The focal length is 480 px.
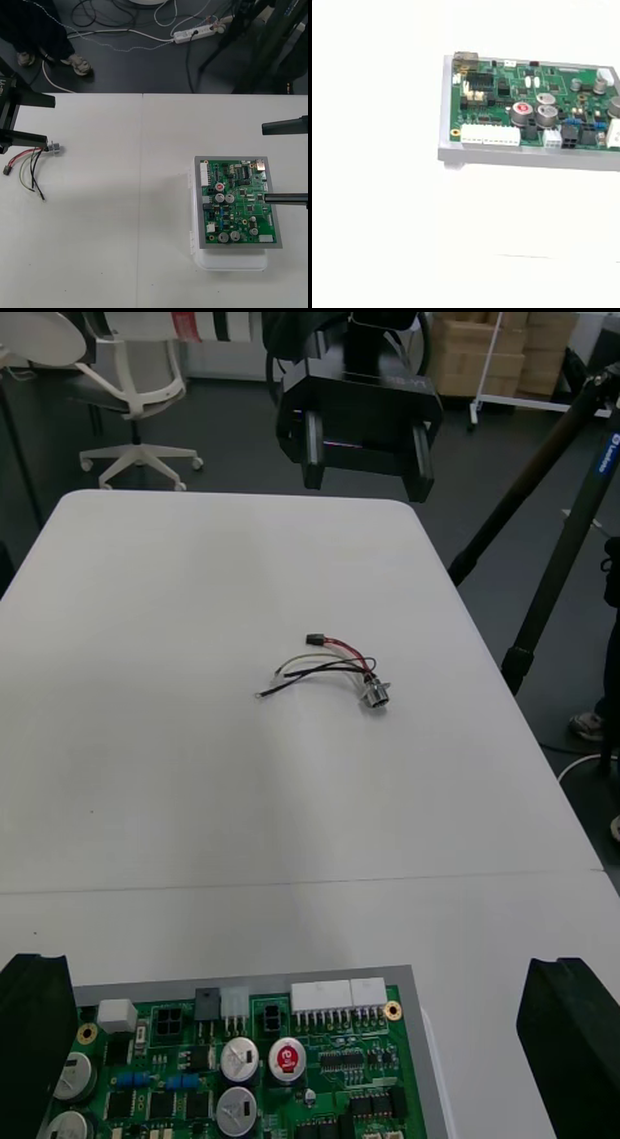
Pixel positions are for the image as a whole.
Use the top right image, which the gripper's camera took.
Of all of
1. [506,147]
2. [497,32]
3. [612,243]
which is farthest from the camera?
[497,32]

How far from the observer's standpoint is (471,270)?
0.50 m

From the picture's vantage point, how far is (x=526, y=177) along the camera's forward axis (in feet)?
1.48

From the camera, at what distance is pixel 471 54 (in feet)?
1.75

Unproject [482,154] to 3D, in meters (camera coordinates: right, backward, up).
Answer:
(0.014, -0.419, 0.000)

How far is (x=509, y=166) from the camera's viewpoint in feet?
1.41

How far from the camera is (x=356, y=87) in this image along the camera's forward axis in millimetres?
729

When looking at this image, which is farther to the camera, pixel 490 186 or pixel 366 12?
pixel 366 12

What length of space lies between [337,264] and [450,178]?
148 mm

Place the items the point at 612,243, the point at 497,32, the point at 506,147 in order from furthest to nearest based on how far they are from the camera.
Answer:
the point at 497,32 > the point at 612,243 > the point at 506,147

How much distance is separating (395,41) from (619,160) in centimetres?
54.1

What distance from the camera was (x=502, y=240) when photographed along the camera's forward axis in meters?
0.51

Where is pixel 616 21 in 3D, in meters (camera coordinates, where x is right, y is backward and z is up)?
(0.325, -1.012, 0.286)

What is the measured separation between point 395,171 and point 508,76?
0.19 m

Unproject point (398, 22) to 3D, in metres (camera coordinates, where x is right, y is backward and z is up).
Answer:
(-0.130, -0.910, 0.254)

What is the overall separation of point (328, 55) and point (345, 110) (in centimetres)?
16.0

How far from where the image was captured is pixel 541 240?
504mm

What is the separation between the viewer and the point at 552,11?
1.01 metres

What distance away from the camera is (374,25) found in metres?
0.89

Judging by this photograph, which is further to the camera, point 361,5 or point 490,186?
point 361,5

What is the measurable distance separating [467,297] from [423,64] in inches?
17.32

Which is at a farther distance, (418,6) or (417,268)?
(418,6)
